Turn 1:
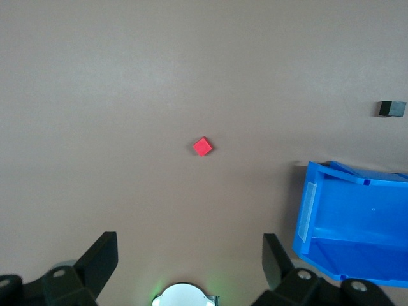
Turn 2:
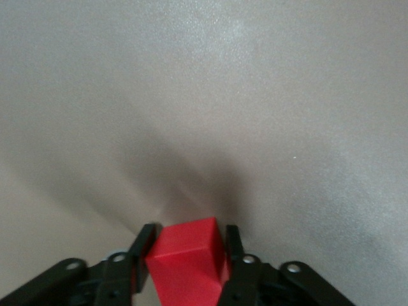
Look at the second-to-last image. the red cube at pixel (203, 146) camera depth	24 in
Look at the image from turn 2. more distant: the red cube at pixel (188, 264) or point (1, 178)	point (1, 178)
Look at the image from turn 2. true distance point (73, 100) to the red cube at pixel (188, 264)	4 in
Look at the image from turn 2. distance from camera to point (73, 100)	6 in
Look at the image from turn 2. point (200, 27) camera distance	5 in
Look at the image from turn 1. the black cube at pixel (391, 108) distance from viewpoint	22 in
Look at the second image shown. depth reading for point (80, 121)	6 in
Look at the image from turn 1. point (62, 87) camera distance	24 in
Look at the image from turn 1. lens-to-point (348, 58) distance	23 in
